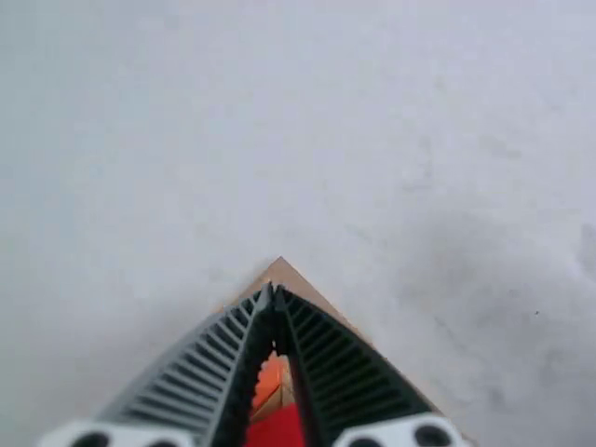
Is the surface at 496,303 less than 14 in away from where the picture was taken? Yes
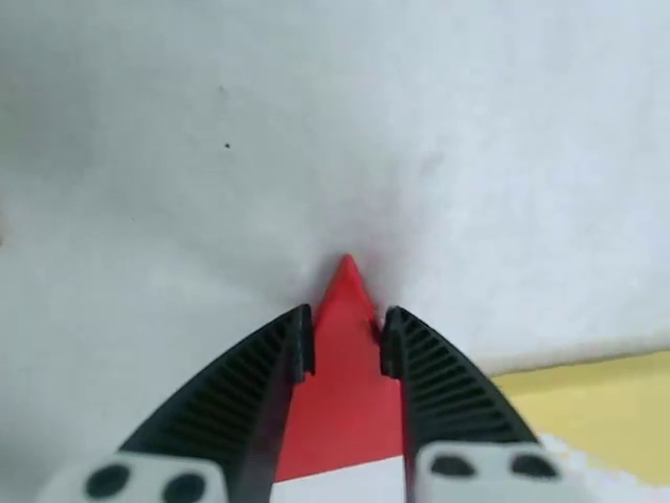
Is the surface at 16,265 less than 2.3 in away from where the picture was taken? No
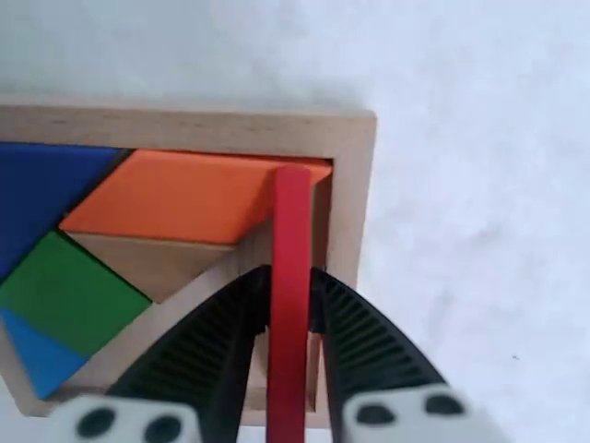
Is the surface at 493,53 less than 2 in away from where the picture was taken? No
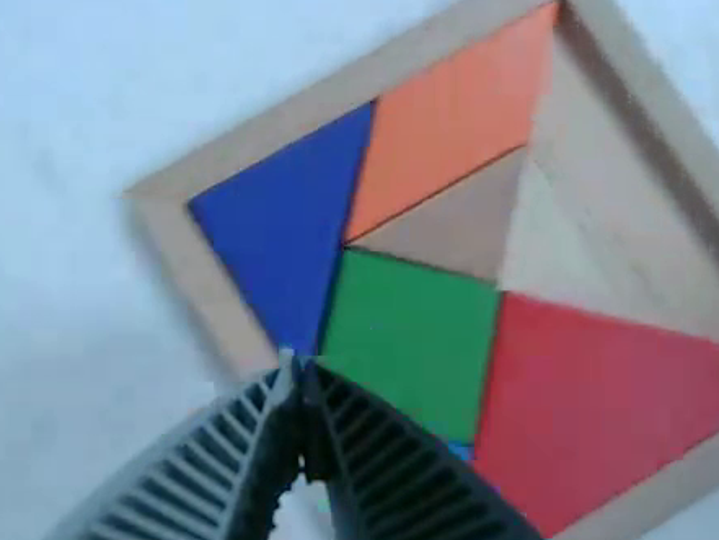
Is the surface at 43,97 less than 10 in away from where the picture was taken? Yes
